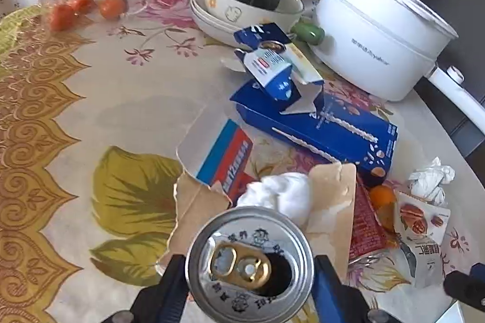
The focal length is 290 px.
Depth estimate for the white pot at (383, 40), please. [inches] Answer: I'd estimate 13.2 in.
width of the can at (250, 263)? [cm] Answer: That'd be about 4.7 cm.
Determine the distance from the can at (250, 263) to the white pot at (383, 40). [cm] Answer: 38.2 cm or so.
